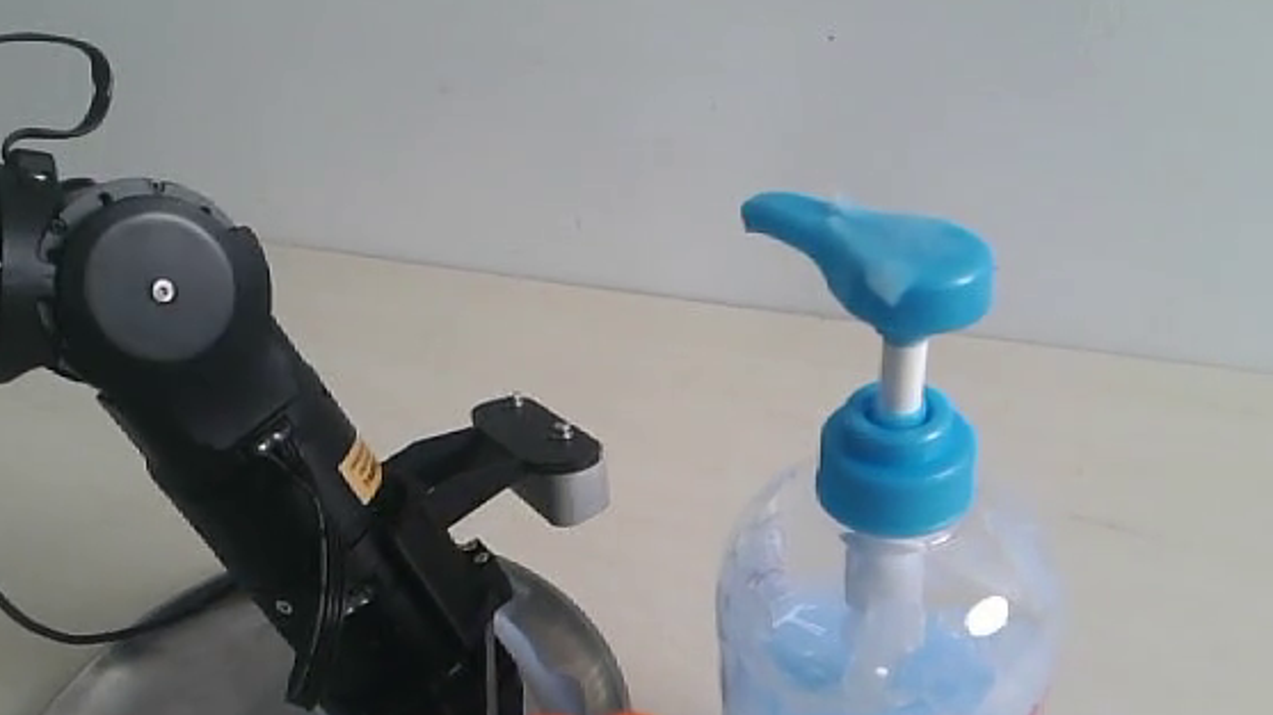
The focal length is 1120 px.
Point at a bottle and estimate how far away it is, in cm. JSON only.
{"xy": [887, 590], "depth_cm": 26.4}
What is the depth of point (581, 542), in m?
0.556
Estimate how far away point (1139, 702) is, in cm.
45.2
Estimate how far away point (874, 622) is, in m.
0.266
